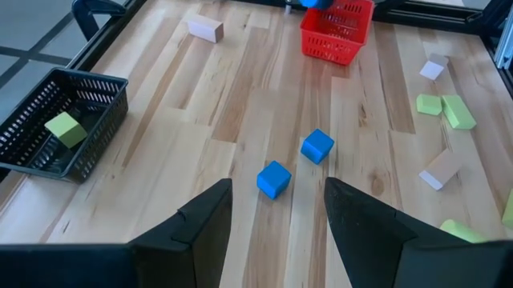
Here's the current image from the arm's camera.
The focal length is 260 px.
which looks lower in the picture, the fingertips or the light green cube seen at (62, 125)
In the picture, the fingertips appear lower than the light green cube seen at (62, 125).
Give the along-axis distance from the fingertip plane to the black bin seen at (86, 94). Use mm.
Around 294 mm to go.
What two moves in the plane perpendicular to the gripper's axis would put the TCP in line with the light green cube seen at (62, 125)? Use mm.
Move the gripper 270 mm left and 34 mm down.
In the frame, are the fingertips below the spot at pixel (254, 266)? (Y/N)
N.
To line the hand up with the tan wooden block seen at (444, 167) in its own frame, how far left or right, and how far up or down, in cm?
The in-plane displacement from the gripper axis to the tan wooden block seen at (444, 167) amounts to 24 cm right and 9 cm down.
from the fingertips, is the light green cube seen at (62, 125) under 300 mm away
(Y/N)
N
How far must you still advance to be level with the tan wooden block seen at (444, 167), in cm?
22 cm more.
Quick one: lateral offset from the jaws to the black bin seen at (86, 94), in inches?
Probably 11 in left.
